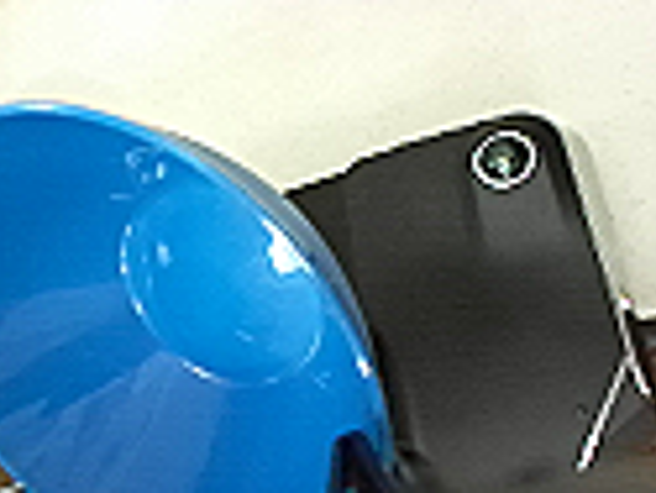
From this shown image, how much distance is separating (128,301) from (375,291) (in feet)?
1.10

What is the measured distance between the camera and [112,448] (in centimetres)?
18.2

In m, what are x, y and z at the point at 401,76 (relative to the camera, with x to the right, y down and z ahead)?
(0.119, -0.279, 0.782)

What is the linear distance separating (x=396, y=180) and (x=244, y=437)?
38.1 cm

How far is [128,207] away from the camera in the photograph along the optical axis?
0.18 metres

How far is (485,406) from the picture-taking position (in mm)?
438

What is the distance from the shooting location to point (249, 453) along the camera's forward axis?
0.590 feet

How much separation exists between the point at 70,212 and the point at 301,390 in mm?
111

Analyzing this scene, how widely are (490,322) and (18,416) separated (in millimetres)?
384

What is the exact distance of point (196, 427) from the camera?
19.0 centimetres

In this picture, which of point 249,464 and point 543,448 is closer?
point 249,464

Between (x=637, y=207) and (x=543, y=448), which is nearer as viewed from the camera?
(x=543, y=448)

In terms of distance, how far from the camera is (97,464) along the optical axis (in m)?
0.18

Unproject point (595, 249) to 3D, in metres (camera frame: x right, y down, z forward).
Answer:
(0.230, 0.002, 0.424)

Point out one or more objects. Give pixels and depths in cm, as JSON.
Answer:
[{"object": "glossy round blue bowl", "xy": [133, 317], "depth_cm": 19.8}]

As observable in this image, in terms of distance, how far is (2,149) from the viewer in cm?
14.3

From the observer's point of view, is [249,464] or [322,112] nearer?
[249,464]

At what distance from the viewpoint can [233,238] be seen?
181 millimetres
